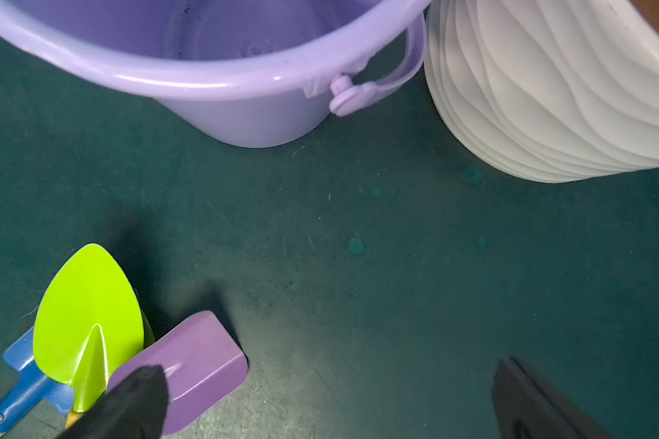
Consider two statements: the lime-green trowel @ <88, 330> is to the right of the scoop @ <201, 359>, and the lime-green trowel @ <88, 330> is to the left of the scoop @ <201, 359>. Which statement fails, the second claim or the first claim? the first claim
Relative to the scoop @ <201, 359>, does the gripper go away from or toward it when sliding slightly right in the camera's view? away from
